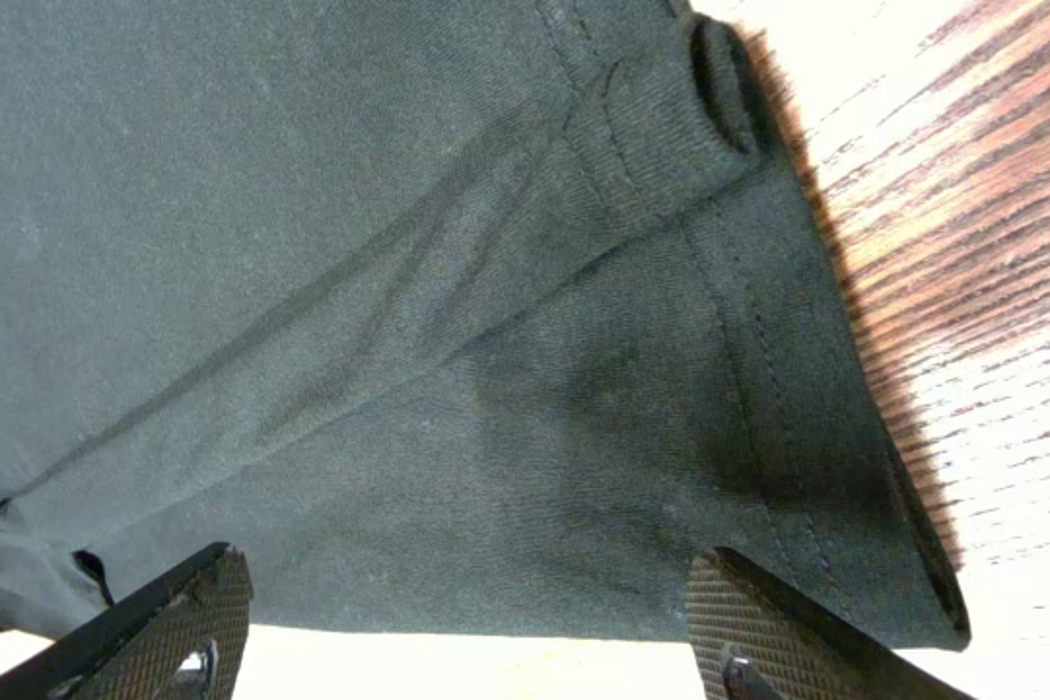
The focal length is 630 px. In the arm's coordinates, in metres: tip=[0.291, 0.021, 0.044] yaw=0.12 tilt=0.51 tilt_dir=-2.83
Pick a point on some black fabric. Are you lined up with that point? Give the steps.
Black fabric: at (349, 273)
Where the gripper would land: (592, 395)
Gap right in the image ≈ -0.065 m
Gap up in the image ≈ 0.016 m
Image right, in the arm's axes = (cos(yaw), sin(yaw)) = (cos(0.12), sin(0.12)) = (0.993, 0.120)
Image up, in the arm's axes = (-sin(yaw), cos(yaw)) = (-0.120, 0.993)
Move = gap right × image right + gap up × image up = -0.065 × (0.993, 0.120) + 0.016 × (-0.120, 0.993) = (-0.066, 0.008) m
New position = tip + move = (0.291, 0.021) + (-0.066, 0.008) = (0.225, 0.029) m
Length of the move = √((-0.066)² + 0.008²) = 0.066 m
Lined up (within 0.02 m)? 0.066 ≥ 0.02, so no
